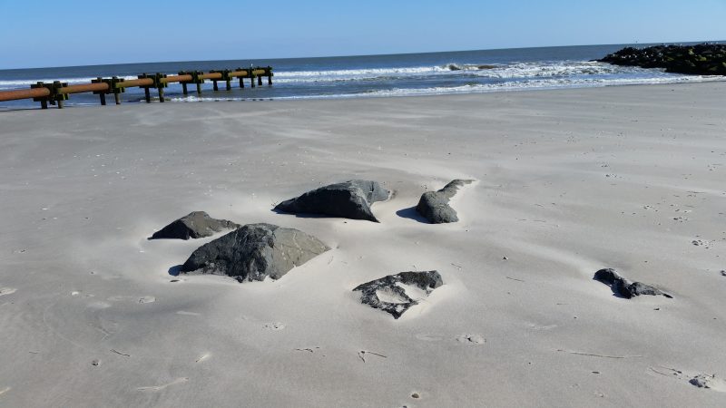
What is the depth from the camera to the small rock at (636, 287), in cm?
299.0
